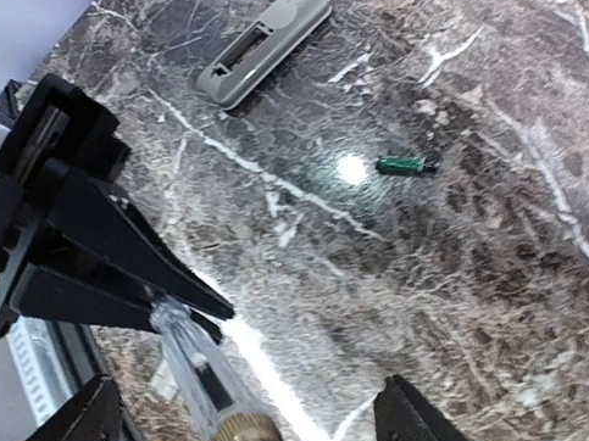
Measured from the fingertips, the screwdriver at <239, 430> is 1.0 in away.
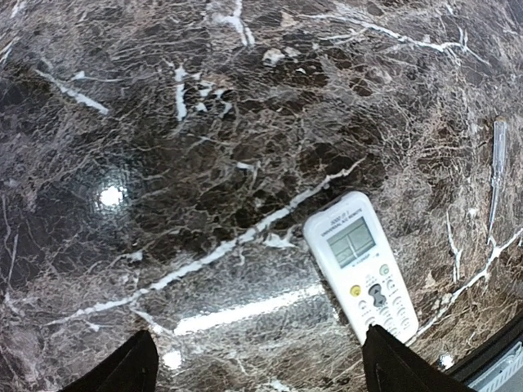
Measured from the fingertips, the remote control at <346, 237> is 3.9 in away.
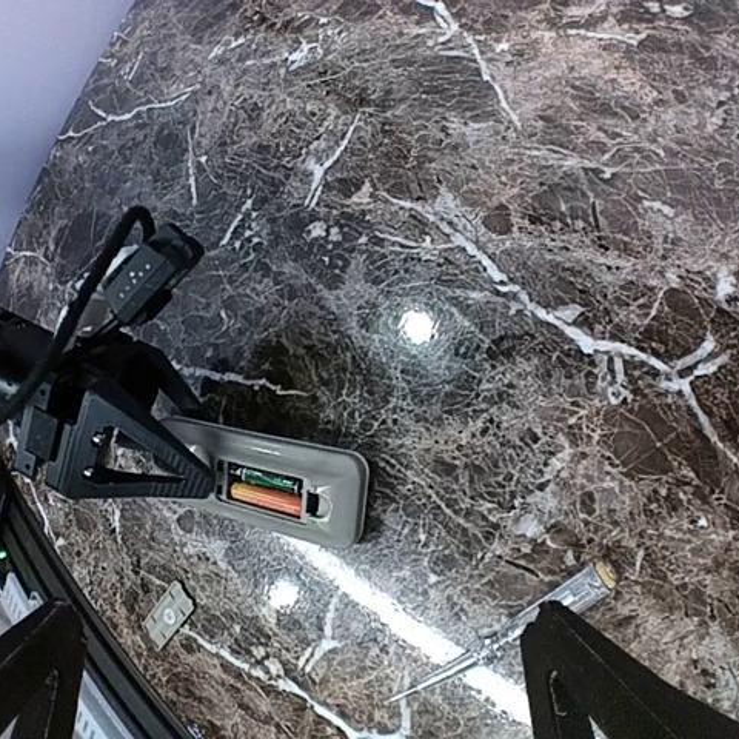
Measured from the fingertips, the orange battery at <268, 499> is 6.8 in away.
